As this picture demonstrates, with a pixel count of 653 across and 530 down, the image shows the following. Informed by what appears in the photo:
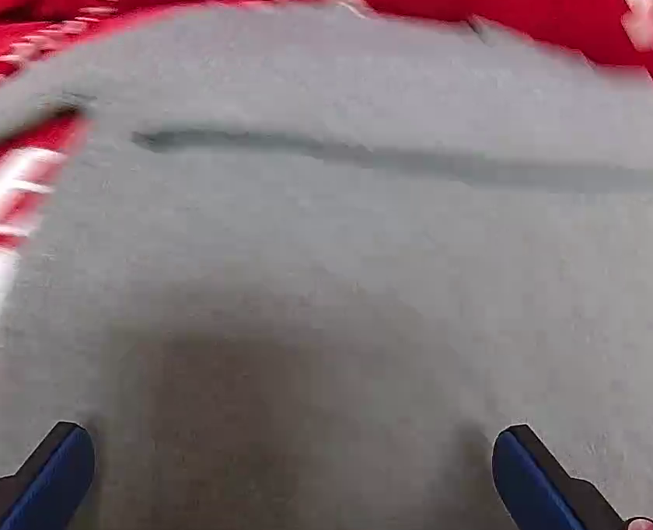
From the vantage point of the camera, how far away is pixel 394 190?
194mm

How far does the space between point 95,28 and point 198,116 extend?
0.300 metres

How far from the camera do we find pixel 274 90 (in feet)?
0.710

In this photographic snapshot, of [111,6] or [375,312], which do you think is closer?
[375,312]

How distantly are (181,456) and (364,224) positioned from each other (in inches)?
4.15

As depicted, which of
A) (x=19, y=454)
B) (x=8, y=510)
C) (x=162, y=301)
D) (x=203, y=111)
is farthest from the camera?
(x=203, y=111)

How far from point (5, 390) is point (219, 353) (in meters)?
0.069

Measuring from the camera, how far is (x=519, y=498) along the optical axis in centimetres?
9.2

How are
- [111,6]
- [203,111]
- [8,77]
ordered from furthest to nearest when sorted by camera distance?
[111,6] → [8,77] → [203,111]

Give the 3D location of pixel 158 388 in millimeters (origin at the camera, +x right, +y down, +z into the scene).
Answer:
(-48, 36, 129)

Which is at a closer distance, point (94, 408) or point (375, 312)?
point (94, 408)

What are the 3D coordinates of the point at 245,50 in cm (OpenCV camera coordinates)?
(-4.7, -13.1, 26.8)

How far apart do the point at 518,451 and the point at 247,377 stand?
0.256 ft

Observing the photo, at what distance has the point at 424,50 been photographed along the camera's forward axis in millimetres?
342

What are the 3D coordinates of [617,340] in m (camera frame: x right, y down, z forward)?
(0.115, 0.028, 0.163)

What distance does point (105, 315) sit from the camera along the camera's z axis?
0.140 meters

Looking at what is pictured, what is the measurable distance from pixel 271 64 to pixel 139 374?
0.182 m

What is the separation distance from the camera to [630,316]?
0.171 m

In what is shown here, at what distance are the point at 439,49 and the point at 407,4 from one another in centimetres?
9.2

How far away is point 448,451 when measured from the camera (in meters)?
0.129

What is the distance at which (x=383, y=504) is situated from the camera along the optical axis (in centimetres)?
11.8

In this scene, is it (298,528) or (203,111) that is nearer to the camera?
(298,528)

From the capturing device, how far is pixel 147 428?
0.121 m
